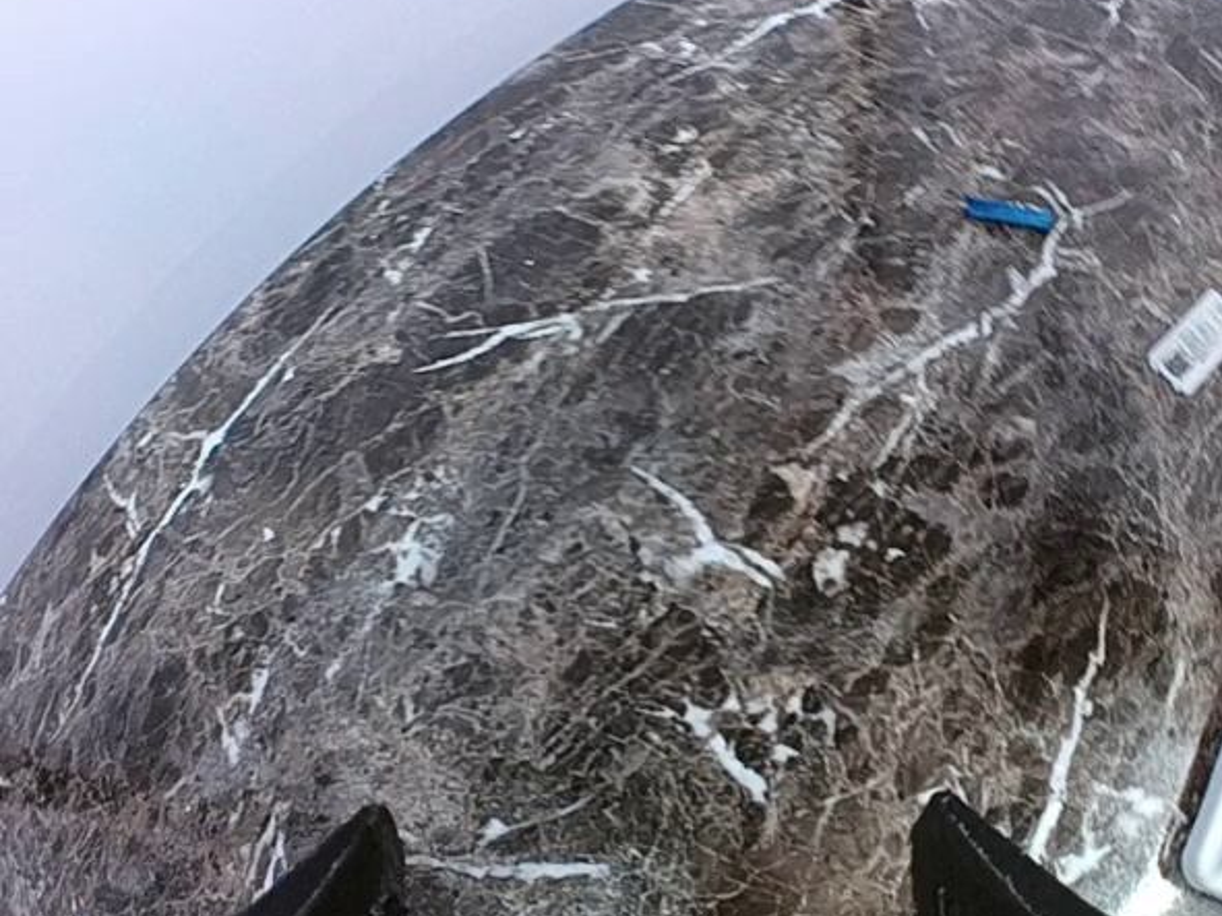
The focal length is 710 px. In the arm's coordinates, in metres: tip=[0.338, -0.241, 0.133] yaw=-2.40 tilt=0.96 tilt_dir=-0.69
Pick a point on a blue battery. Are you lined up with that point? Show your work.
Blue battery: at (995, 211)
Spot straight below the gripper: (738, 840)
Offset right in the picture ≈ 0.139 m
Offset up in the picture ≈ 0.244 m
Picture right, in the arm's axes = (cos(yaw), sin(yaw)) = (cos(-2.40), sin(-2.40)) = (-0.737, -0.675)
Picture up, in the arm's axes = (-sin(yaw), cos(yaw)) = (0.675, -0.737)
Move = offset right · picture right + offset up · picture up = 0.139 · (-0.737, -0.675) + 0.244 · (0.675, -0.737) = (0.062, -0.274) m
Goal = tip + move = (0.338, -0.241) + (0.062, -0.274) = (0.400, -0.515) m
Length of the move = √(0.062² + (-0.274)²) = 0.281 m
Lined up (within 0.02 m)? 0.281 ≥ 0.02, so no
